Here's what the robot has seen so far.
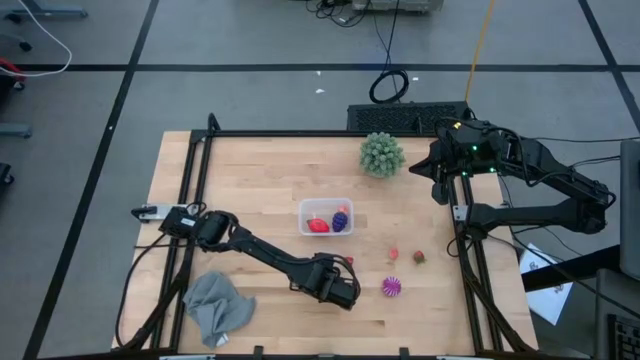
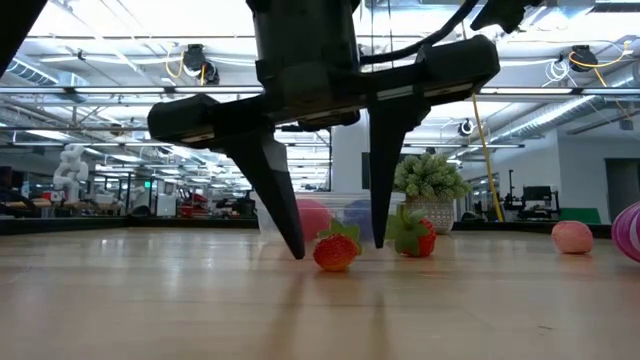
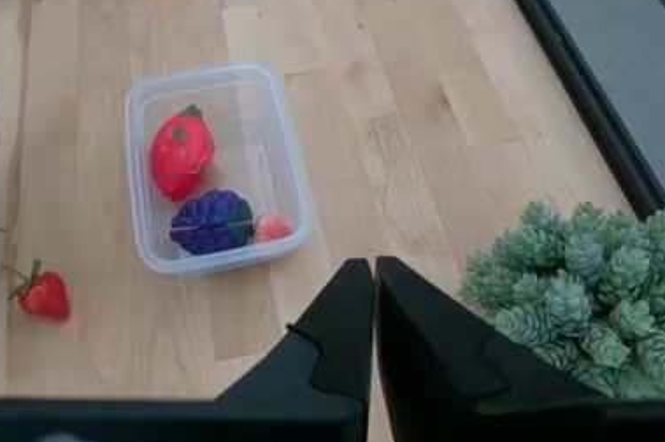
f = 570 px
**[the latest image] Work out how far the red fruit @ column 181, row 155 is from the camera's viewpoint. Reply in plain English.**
The range from the camera to the red fruit @ column 181, row 155 is 0.427 m.

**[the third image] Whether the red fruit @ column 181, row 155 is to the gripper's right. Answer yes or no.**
no

